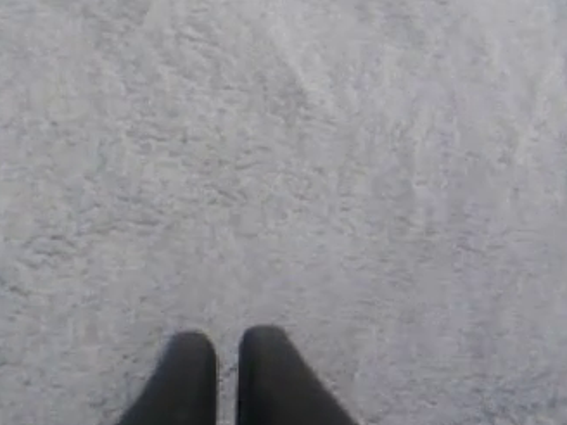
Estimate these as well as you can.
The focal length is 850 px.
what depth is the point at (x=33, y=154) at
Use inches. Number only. 6.2
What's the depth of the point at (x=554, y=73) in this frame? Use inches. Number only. 8.0
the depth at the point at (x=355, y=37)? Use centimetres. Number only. 18.3
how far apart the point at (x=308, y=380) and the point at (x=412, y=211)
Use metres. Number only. 0.093
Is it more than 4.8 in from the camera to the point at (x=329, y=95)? yes
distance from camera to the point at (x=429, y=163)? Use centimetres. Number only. 18.9
